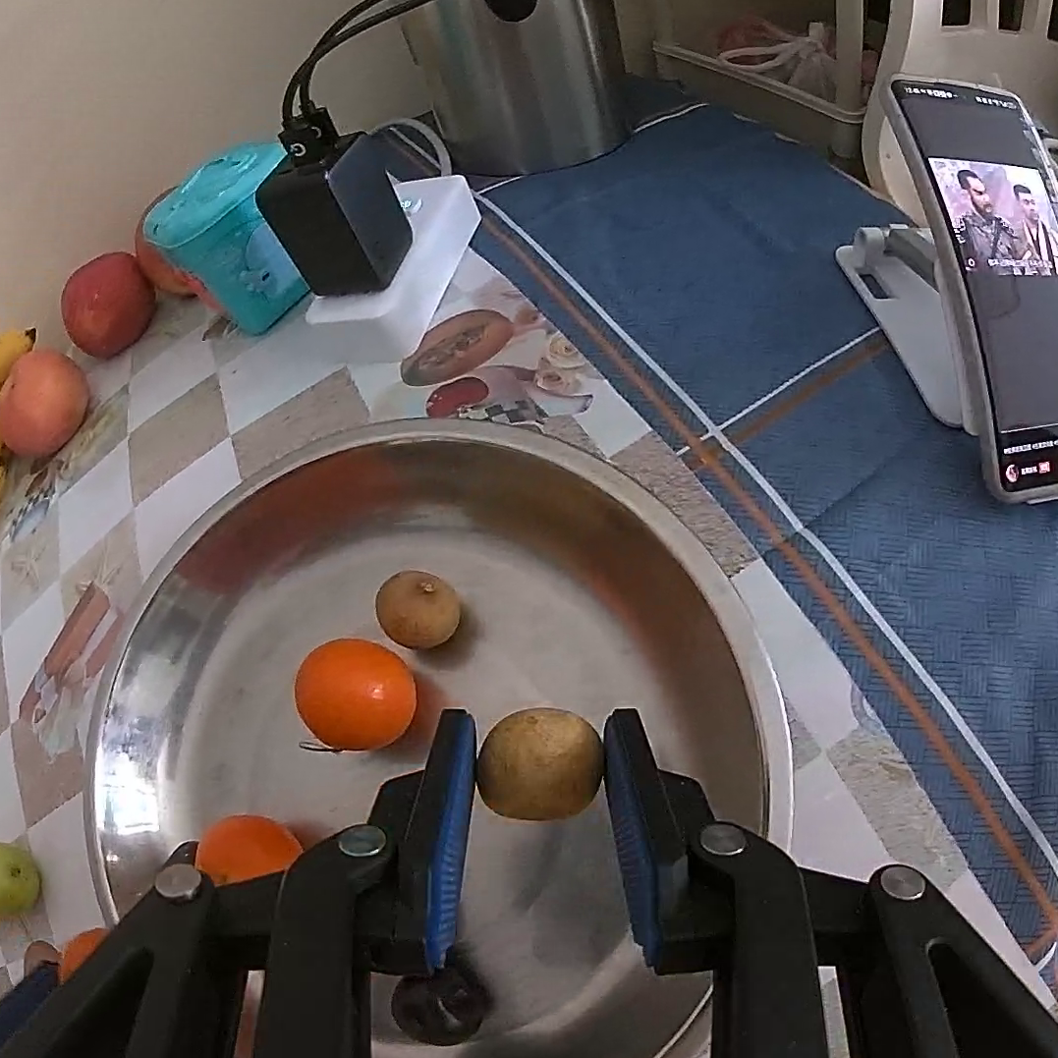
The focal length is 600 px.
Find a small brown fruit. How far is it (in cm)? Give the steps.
Location: (417, 604)
Edges: (375, 609), (460, 609)
Size in the image = 460 - 375 = 85 px
Physical size ≈ 2.6 cm
Distance from the camera = focal length × physical size / size in the image = 600 × 2.6 / 85 = 18.4 cm
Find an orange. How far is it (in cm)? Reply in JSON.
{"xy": [352, 685], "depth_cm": 16.3}
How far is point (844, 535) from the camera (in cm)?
18.3
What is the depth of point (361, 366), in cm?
26.2
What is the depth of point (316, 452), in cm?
20.1
